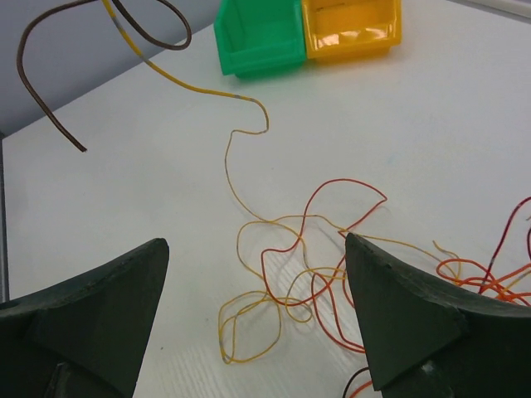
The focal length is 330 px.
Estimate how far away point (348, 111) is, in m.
0.401
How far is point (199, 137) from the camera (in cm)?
44.1
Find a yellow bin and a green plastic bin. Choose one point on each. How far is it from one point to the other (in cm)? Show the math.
Yellow bin: at (351, 16), depth ≈ 51.8 cm
Green plastic bin: at (259, 32), depth ≈ 55.8 cm
Offset across the image ≈ 14.8 cm
Depth offset = 55.8 − 51.8 = 4.0 cm
Distance = √(offset across the image² + depth offset²) = √(14.8² + 4.0²) = 15.3 cm
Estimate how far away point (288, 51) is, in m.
0.442
